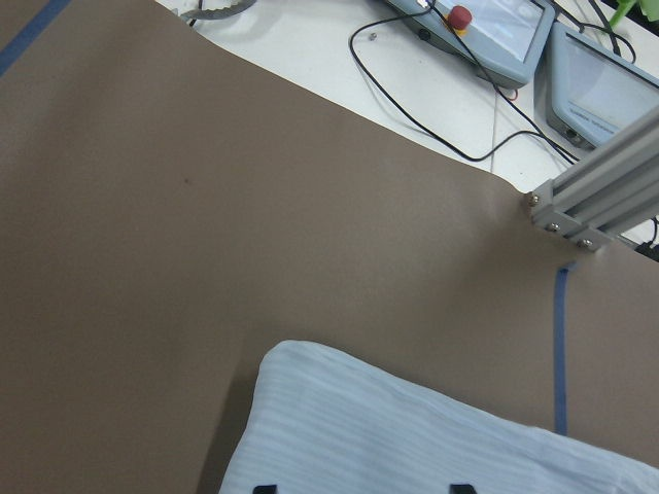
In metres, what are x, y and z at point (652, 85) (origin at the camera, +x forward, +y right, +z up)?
(0.754, 0.511, 0.260)

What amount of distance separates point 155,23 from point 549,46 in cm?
59.2

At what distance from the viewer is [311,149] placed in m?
0.331

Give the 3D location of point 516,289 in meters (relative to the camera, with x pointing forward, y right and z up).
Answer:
(0.348, 0.135, -0.029)

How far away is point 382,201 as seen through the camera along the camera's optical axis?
336 mm

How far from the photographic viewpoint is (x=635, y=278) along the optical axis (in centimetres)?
40.6

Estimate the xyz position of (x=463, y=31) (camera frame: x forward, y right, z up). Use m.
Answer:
(0.607, 0.170, 0.278)

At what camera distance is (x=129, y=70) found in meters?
0.302

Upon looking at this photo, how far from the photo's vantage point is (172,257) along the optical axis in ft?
0.856

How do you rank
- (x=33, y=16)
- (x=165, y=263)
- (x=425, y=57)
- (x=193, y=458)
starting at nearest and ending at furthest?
1. (x=193, y=458)
2. (x=165, y=263)
3. (x=33, y=16)
4. (x=425, y=57)

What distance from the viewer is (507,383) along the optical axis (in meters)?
0.309

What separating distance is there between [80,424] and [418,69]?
531 mm

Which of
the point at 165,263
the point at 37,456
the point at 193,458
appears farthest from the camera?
the point at 165,263

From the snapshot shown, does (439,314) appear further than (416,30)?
No

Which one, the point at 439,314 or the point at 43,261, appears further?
the point at 439,314

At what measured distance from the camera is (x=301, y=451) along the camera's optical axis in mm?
235

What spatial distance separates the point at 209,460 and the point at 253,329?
0.223 feet

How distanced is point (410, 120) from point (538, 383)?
33.1 cm

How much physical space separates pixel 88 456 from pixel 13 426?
33mm

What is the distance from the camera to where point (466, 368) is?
303mm

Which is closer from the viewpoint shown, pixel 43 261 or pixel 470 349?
pixel 43 261

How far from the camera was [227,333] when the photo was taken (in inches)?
10.02

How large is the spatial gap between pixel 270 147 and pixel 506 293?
19.5cm
